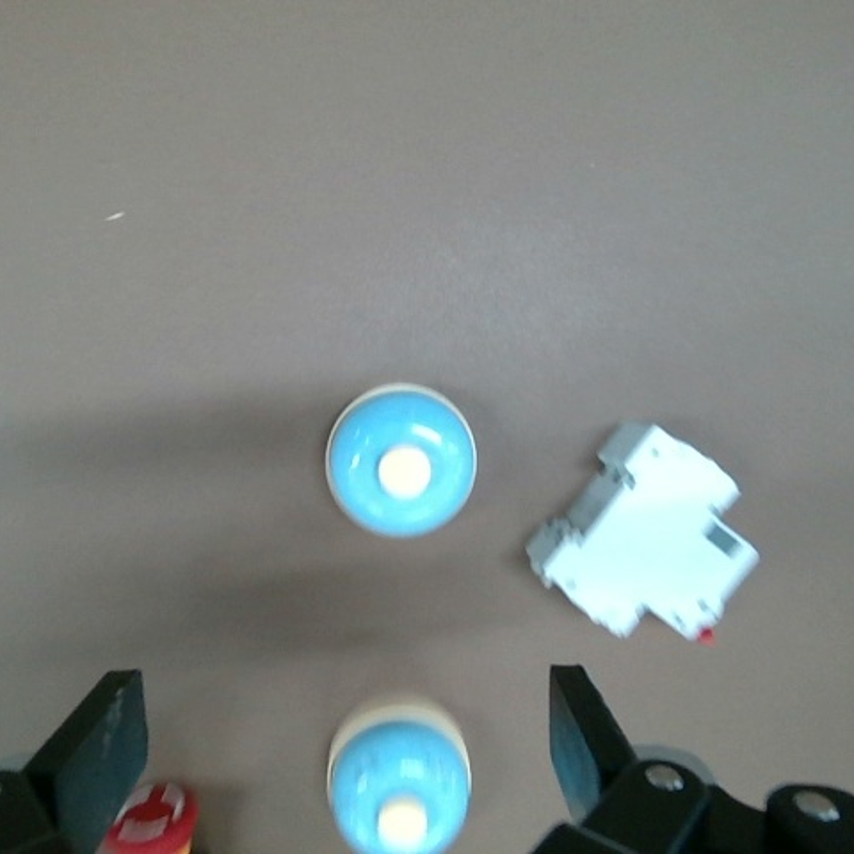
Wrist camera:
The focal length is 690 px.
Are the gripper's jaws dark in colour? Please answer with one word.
Yes
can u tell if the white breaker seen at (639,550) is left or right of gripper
right
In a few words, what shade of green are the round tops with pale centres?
They are light blue, not green.
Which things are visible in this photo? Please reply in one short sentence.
Two round blue-topped objects with white centres, a white circuit breaker, a red-and-white capped item and black gripper jaws are visible on a grey-brown surface.
